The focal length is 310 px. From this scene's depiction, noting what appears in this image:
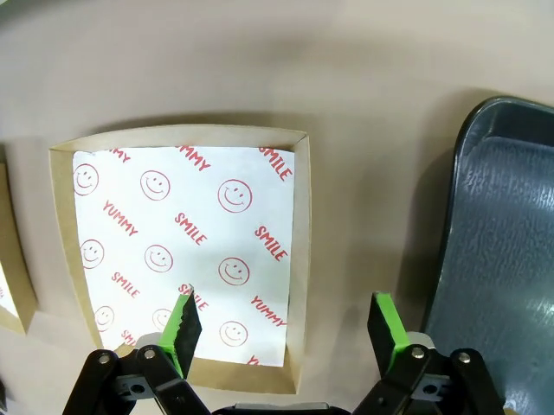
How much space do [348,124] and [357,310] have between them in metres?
0.104

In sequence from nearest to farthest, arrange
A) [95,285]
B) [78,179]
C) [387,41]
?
[387,41]
[78,179]
[95,285]

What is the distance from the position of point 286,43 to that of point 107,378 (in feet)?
0.505

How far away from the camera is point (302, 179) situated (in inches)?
5.85

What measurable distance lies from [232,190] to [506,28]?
0.582 ft

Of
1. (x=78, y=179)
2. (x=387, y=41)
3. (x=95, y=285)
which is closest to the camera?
(x=387, y=41)

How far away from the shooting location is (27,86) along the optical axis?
149 mm

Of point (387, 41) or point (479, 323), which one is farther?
point (479, 323)

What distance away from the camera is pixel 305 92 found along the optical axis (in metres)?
0.140

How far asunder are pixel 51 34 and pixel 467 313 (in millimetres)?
316

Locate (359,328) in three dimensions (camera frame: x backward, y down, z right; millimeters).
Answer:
(-177, 69, 50)

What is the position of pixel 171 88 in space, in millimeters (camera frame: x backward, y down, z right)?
(-145, -64, -54)

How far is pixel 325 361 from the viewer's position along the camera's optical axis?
0.188 meters

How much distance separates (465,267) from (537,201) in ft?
0.203

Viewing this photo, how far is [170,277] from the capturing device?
0.579ft

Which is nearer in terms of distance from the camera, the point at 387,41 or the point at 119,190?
the point at 387,41

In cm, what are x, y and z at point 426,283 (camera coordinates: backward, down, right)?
(-16.4, 4.0, 8.5)

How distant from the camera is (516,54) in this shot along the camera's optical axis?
0.120 meters

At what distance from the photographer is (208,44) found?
137 mm

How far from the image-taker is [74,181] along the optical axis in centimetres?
15.2

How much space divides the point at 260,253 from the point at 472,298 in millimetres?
130

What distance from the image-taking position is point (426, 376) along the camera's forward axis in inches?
3.23
